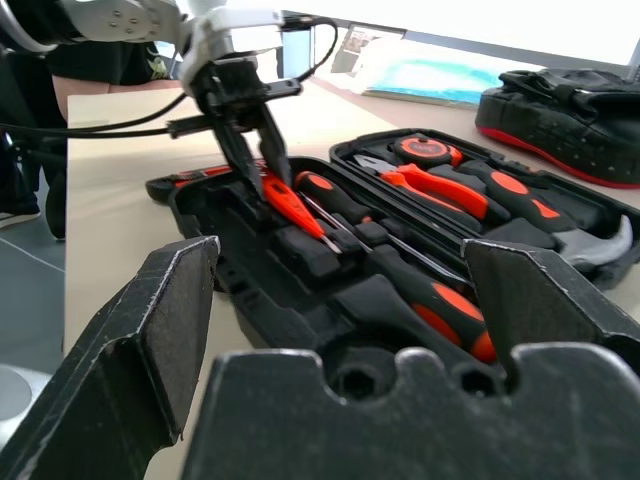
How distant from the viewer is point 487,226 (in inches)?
11.37

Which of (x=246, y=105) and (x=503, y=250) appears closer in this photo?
(x=503, y=250)

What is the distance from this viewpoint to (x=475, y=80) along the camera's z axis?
2.166 feet

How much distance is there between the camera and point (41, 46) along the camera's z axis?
31.7cm

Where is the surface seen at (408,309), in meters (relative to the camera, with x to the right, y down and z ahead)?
(0.048, 0.037, 0.205)

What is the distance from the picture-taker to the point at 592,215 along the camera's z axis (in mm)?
293

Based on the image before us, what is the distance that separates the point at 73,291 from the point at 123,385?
0.721 feet

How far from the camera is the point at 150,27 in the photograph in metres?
0.304

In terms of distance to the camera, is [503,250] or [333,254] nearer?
[503,250]

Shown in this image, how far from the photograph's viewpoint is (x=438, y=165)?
1.225 feet

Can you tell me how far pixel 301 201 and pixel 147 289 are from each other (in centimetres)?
24.7

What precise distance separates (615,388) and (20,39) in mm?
409

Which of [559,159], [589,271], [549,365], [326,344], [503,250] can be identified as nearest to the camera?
[549,365]

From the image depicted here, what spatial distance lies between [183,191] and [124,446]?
0.820 ft

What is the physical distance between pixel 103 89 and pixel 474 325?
0.957 meters

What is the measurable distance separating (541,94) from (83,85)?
2.933 feet

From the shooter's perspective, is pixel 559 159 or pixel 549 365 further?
pixel 559 159

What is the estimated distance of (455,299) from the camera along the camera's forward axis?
0.208 metres

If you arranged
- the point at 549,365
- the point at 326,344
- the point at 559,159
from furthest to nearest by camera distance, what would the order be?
the point at 559,159, the point at 326,344, the point at 549,365

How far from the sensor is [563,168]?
0.414 metres

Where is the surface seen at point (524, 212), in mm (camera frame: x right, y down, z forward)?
(152, -18, 287)

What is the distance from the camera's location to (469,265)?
101 mm

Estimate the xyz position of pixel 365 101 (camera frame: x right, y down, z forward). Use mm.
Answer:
(79, -216, 629)
